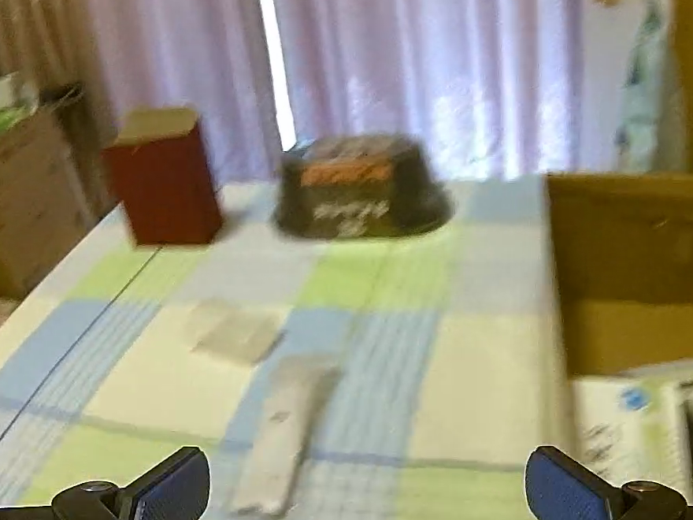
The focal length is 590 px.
After flipping this image so top swaps with bottom, is the open cardboard box located at (656, 233) on the left or right?
Answer:
right
Sliding the dark red box located at (164, 190) straight sideways out of the frame, which way is the shorter trip, left or right?
Answer:
left
